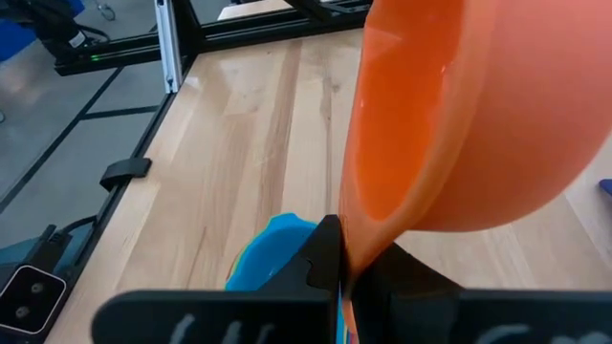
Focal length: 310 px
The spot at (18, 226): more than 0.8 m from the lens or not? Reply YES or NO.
YES
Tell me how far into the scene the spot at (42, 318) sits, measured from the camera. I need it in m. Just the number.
0.244
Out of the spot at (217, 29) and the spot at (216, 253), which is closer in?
spot at (216, 253)
